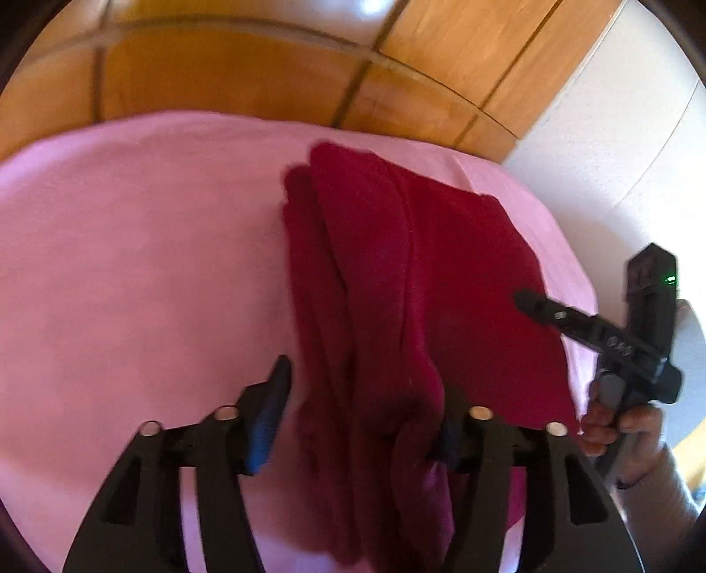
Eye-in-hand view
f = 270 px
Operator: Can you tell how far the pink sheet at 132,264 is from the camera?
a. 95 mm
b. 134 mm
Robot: b. 134 mm
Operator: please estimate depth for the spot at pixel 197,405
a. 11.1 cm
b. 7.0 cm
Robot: a. 11.1 cm
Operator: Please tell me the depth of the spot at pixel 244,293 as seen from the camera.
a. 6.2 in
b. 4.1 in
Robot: a. 6.2 in
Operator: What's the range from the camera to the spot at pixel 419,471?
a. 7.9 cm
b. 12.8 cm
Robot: a. 7.9 cm
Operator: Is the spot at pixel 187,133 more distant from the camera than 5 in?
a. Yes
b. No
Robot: a. Yes
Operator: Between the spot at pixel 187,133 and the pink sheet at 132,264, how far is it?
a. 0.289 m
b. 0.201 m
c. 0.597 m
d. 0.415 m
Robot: b. 0.201 m
